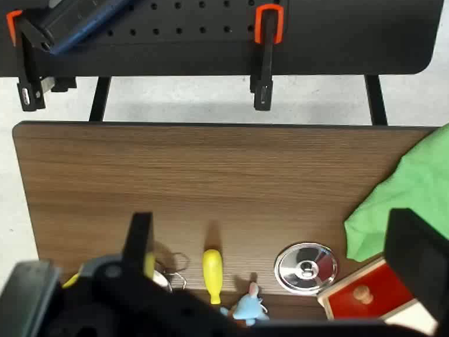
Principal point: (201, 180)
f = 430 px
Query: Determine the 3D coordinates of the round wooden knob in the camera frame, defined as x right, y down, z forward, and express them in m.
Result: [0.241, 0.170, 0.641]
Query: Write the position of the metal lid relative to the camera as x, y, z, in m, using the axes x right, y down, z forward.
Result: [0.166, 0.128, 0.663]
